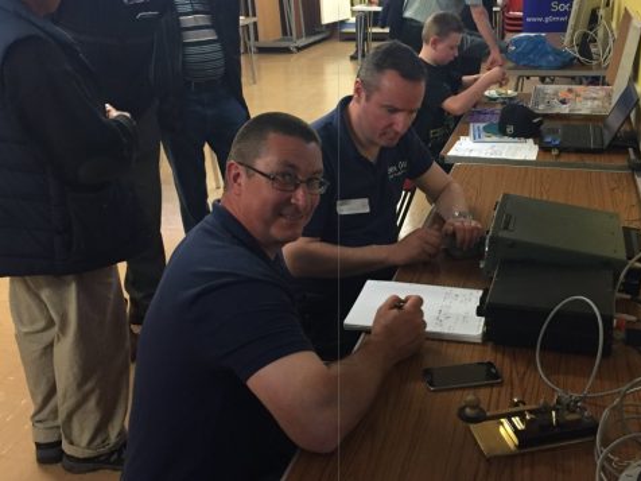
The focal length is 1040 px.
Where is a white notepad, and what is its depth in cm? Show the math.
Pixel: (434, 307)
Edge pixels: (356, 301), (482, 318)
Size in the image = sqrt((482 - 356)**2 + (318 - 301)**2) = 127 px
Physical size ~ 26.6 cm
Distance = focal length * physical size / size in the image = 1040 * 26.6 / 127 = 217.8 cm
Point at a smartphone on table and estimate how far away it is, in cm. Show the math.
Pixel: (461, 376)
Edge pixels: (423, 377), (498, 372)
Size in the image = sqrt((498 - 423)**2 + (377 - 372)**2) = 75 px
Physical size ~ 14.1 cm
Distance = focal length * physical size / size in the image = 1040 * 14.1 / 75 = 195.5 cm
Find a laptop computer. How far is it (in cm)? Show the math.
Pixel: (590, 130)
Edge pixels: (542, 147), (638, 100)
Size in the image = sqrt((638 - 542)**2 + (147 - 100)**2) = 107 px
Physical size ~ 33.9 cm
Distance = focal length * physical size / size in the image = 1040 * 33.9 / 107 = 329.5 cm
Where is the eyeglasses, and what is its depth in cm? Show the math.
Pixel: (291, 181)
Edge pixels: (234, 161), (327, 187)
Size in the image = sqrt((327 - 234)**2 + (187 - 161)**2) = 97 px
Physical size ~ 18.5 cm
Distance = focal length * physical size / size in the image = 1040 * 18.5 / 97 = 198.4 cm
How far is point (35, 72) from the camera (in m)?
2.274
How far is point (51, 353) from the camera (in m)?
2.723
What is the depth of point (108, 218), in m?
2.551
